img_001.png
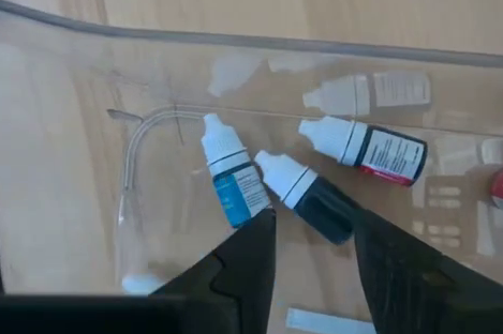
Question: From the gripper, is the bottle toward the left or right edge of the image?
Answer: right

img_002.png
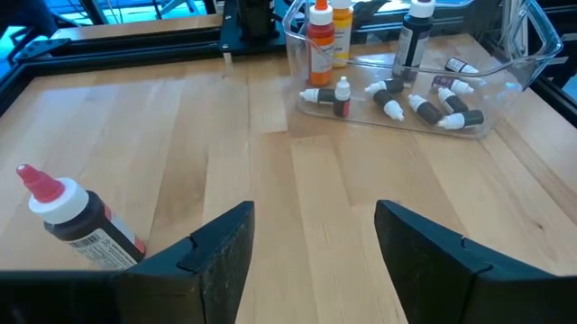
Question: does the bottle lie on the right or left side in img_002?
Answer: left

